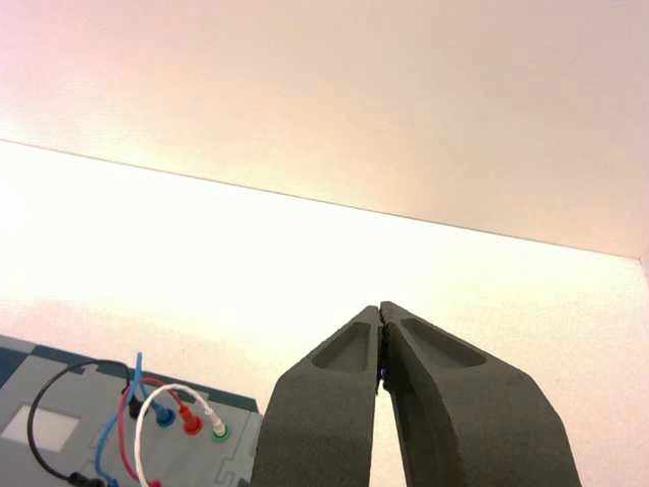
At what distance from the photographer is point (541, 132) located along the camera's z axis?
1.618 feet

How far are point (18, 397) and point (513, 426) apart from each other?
40.8 cm

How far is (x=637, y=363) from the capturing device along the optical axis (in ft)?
1.51

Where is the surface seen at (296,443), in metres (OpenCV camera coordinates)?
(-0.004, 0.032, 0.070)

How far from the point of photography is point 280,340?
48.8 cm

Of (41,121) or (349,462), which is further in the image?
(41,121)

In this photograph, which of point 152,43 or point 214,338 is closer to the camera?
point 214,338

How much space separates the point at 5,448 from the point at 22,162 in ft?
1.74

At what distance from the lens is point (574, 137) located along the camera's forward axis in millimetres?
486

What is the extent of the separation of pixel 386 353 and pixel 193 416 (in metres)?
0.27

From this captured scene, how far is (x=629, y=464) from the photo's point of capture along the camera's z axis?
389mm

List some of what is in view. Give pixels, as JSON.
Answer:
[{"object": "red wire", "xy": [189, 418]}]

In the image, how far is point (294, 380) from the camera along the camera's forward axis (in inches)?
3.26

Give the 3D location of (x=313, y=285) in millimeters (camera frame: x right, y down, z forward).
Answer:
(-12, 52, 541)

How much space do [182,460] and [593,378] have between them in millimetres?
417

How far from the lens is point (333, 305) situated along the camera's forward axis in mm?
520

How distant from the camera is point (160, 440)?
33.2cm

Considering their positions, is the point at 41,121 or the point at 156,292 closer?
the point at 156,292
